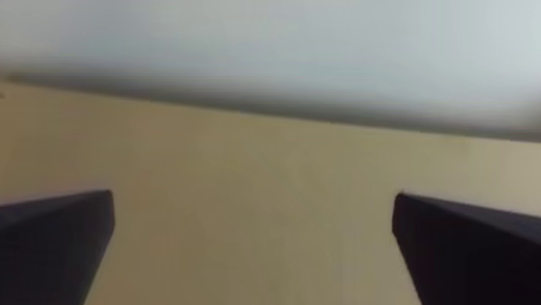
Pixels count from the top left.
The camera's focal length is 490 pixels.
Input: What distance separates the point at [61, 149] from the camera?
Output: about 48.8 centimeters
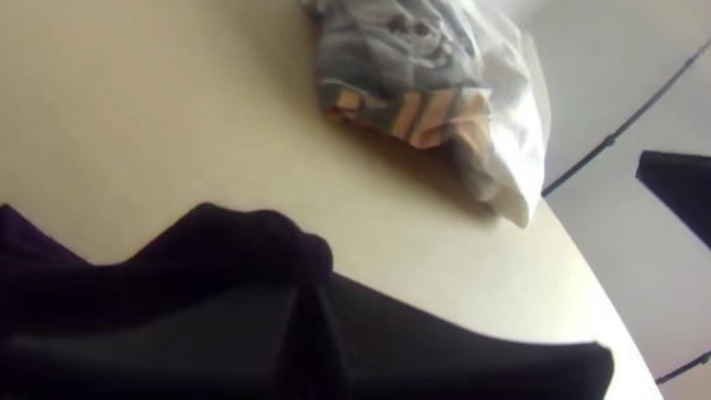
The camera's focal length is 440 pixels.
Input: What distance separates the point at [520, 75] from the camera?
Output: about 40.1 centimeters
